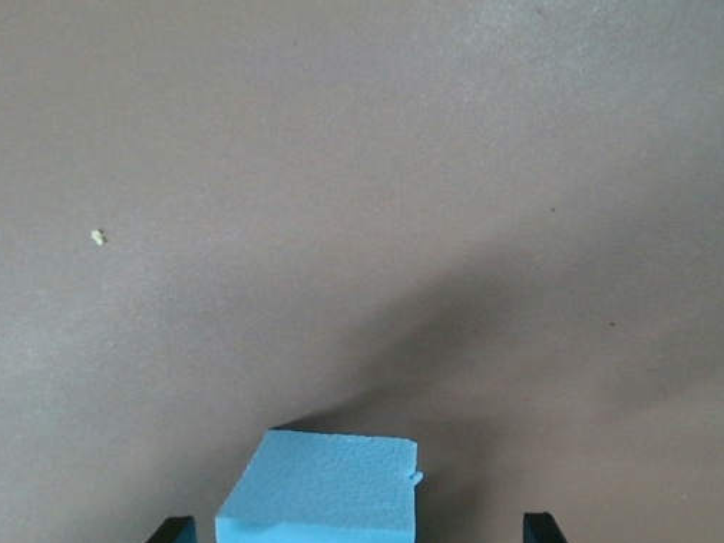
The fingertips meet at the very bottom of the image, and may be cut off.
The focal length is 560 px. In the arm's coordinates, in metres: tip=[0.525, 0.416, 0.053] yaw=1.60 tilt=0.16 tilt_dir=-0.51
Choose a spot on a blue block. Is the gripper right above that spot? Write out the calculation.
Blue block: pixel (316, 525)
Going straight down, the gripper lands at: (361, 524)
Gap right in the picture ~ -0.011 m
Gap up in the picture ~ 0.006 m
Picture right, in the arm's axes = (cos(yaw), sin(yaw)) = (cos(1.60), sin(1.60)) = (-0.029, 1.000)
Picture up, in the arm's axes = (-sin(yaw), cos(yaw)) = (-1.000, -0.029)
Move = gap right * picture right + gap up * picture up = -0.011 * (-0.029, 1.000) + 0.006 * (-1.000, -0.029) = (-0.006, -0.011) m
Target = tip + move = (0.525, 0.416) + (-0.006, -0.011) = (0.519, 0.405) m
Length of the move = sqrt((-0.006)**2 + (-0.011)**2) = 0.013 m
Lined up (within 0.02 m)? 0.013 < 0.02, so yes
